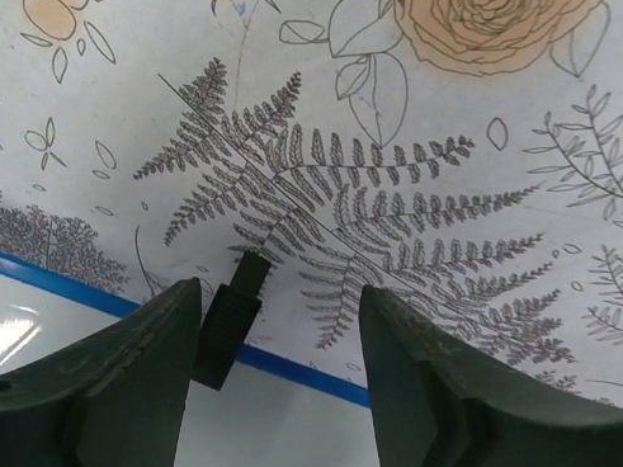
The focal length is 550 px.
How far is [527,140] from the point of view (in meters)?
0.134

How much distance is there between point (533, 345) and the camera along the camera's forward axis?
0.191m

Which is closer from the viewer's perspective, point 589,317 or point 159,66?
point 159,66

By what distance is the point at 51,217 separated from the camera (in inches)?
6.97

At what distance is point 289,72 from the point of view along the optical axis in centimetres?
12.8

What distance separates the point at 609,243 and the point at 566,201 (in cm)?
2.1

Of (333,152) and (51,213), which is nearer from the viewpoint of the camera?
(333,152)

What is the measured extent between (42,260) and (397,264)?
0.127 meters

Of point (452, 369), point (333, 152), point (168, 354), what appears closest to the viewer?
point (452, 369)

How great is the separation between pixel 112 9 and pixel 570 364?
0.184 meters

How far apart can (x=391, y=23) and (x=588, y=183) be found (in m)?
0.066

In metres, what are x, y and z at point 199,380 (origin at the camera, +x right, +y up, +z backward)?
(-0.032, -0.042, -0.156)

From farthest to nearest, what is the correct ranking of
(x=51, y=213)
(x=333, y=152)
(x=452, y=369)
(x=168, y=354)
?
(x=51, y=213) > (x=333, y=152) > (x=168, y=354) > (x=452, y=369)

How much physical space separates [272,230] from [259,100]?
0.149 ft

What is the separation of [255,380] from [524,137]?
10.4cm

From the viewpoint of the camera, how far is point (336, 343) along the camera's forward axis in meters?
0.206

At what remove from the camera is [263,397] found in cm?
17.1

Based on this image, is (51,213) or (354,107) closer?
(354,107)

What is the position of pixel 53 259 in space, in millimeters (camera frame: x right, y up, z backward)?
(-93, -9, -193)

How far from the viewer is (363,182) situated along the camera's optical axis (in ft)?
0.490

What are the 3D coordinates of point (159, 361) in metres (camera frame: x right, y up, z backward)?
(-0.030, -0.025, -0.107)

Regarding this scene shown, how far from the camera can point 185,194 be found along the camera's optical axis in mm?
161

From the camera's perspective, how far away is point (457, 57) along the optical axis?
4.76 inches
